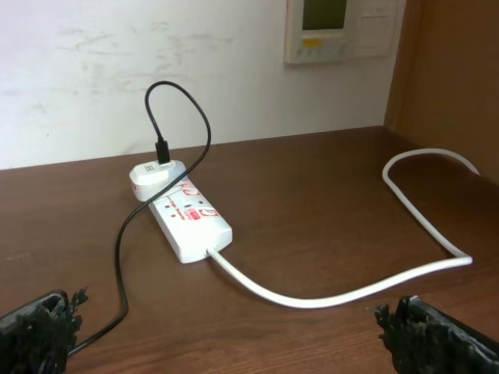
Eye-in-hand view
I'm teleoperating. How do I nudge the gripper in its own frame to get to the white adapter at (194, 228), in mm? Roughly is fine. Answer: 46 to the left, 125 down, 247 forward
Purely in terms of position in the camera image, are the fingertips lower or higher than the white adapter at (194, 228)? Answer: Lower
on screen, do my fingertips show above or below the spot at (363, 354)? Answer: Above
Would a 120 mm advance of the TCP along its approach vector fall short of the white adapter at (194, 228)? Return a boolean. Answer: True
